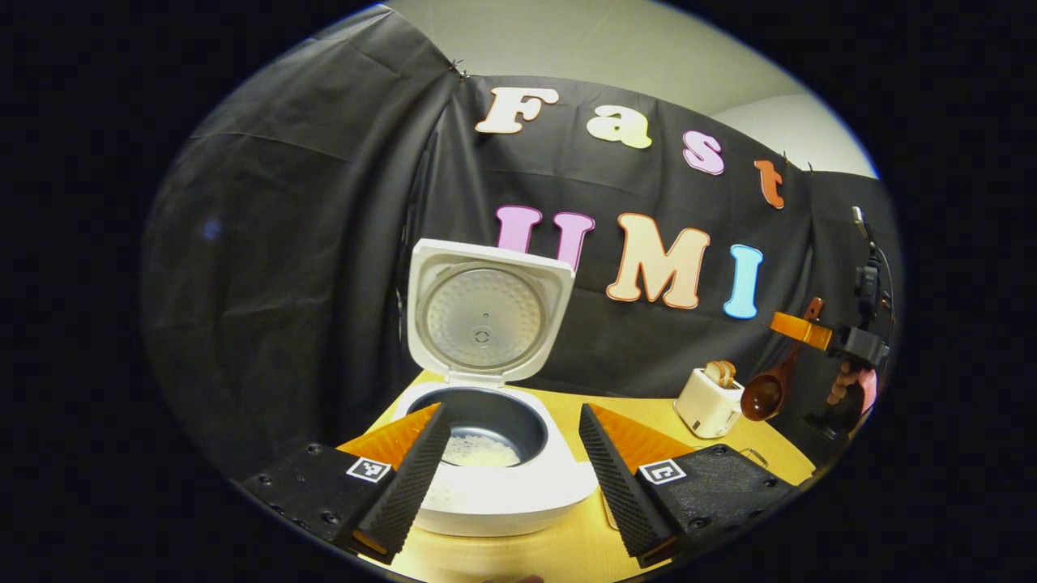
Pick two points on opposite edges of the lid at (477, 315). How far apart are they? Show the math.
True size: about 22.3 cm
Edge pixels: (407, 307), (559, 326)
Apparent size = sqrt((559 - 407)^2 + (326 - 307)^2) = 153 px
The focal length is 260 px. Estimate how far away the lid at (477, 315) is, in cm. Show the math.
Depth = focal length * true size / apparent size = 260 * 22.3 / 153 = 37.9 cm
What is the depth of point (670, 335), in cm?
71.5
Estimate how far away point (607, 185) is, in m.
0.676
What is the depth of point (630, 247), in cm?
68.7
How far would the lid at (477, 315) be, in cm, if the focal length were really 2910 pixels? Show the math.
Depth = focal length * true size / apparent size = 2910 * 22.3 / 153 = 424.1 cm
